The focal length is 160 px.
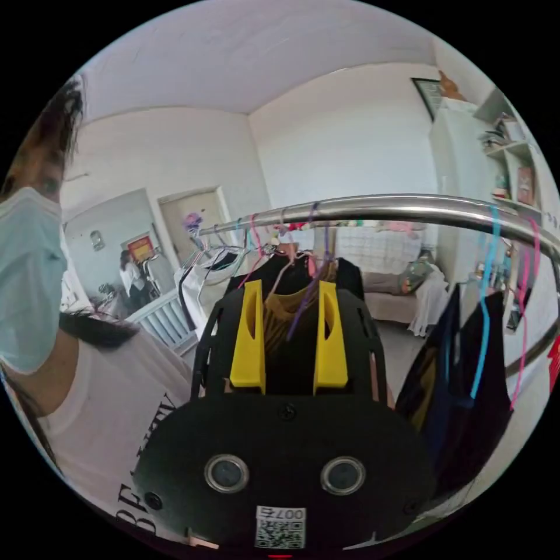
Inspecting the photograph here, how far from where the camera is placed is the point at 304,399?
0.05 m

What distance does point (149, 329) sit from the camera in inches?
56.22

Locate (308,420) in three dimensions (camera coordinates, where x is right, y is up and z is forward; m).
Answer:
(0.009, -0.043, 0.041)

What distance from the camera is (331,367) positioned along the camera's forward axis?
0.204 ft

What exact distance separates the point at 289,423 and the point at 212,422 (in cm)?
2.5

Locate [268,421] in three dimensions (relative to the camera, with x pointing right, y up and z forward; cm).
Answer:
(-0.4, -4.3, 4.1)

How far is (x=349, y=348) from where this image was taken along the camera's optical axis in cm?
7.0

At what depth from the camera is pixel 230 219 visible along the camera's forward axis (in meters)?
2.26

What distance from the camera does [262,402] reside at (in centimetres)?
4.6

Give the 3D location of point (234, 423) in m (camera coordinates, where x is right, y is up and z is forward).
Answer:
(-0.015, -0.044, 0.040)

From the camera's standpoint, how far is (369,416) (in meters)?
0.04

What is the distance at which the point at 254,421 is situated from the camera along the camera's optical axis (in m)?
0.04

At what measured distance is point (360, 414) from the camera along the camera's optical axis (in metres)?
0.04
